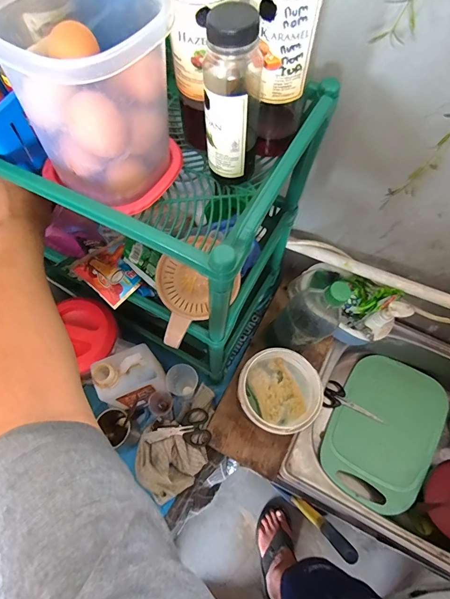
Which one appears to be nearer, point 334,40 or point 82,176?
point 82,176

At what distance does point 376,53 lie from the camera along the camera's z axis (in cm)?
39.6

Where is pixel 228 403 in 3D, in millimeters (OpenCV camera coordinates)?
(5, 200, 676)

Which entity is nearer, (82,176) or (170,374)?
(82,176)

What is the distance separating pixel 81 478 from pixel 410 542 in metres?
0.672

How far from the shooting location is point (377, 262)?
676 mm

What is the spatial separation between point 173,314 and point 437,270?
46.5 cm

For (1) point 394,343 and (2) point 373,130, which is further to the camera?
(1) point 394,343

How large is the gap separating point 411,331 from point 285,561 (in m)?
0.922

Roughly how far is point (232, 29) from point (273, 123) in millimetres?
141

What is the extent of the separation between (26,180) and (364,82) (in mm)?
393

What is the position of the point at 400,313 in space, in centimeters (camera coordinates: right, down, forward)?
(31.2, 2.7, 65.3)

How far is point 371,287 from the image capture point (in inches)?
26.82

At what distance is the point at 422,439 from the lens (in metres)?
0.801

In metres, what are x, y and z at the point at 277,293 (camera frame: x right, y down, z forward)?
(0.113, -0.013, 0.776)

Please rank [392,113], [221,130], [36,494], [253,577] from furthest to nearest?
1. [253,577]
2. [392,113]
3. [221,130]
4. [36,494]

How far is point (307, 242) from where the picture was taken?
0.675 m

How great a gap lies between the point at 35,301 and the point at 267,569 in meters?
1.286

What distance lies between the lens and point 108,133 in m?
0.303

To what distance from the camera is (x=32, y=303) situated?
12.90 inches

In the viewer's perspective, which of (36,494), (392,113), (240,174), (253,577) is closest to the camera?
(36,494)

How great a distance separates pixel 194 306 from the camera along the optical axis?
0.479 meters

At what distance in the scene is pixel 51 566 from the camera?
16.5 cm
